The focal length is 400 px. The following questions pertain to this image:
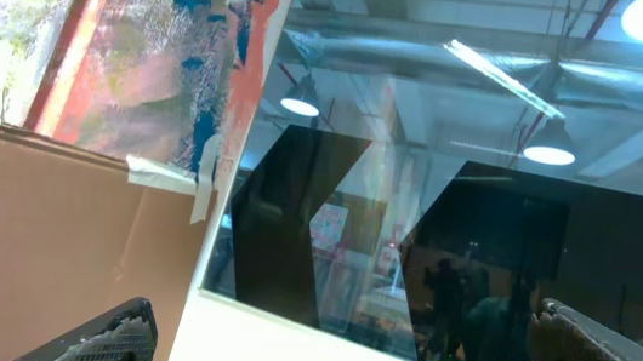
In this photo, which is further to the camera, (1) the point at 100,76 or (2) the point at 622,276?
(2) the point at 622,276

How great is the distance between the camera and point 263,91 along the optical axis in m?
0.933

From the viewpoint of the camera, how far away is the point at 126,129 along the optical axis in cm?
64.0

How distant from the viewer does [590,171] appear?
713 mm

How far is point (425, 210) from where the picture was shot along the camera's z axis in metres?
0.792

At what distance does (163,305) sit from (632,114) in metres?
0.981

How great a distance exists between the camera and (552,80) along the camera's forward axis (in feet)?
2.468

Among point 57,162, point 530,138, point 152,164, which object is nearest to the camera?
point 57,162

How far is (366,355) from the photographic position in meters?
0.771

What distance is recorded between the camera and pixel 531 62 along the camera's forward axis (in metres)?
0.767

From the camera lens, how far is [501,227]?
2.449 ft

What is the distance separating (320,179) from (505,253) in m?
0.401

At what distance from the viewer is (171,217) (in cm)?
77.1

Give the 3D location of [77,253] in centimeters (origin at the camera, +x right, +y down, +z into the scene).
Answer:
(-36.2, 10.9, 59.9)

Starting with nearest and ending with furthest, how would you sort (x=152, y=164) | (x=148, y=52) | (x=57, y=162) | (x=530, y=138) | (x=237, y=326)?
1. (x=57, y=162)
2. (x=148, y=52)
3. (x=152, y=164)
4. (x=530, y=138)
5. (x=237, y=326)

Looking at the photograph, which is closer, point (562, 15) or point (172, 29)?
point (172, 29)

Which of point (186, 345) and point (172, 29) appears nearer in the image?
point (172, 29)

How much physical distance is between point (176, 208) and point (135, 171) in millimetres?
135

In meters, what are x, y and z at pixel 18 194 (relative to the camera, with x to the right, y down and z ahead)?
(-0.379, 0.018, 0.508)

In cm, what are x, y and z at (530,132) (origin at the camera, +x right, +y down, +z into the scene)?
(41.2, -9.4, 75.2)

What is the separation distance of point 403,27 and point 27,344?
865mm

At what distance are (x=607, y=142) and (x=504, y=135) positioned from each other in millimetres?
184

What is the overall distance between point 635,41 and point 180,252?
3.230ft
